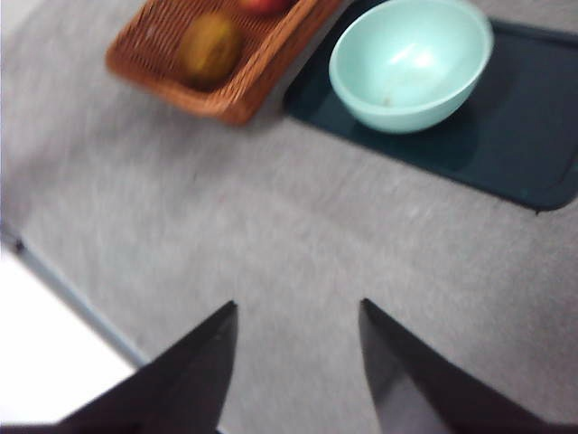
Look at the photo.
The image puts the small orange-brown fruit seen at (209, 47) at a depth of forty-one centimetres.
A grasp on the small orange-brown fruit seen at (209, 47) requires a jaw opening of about eight centimetres.
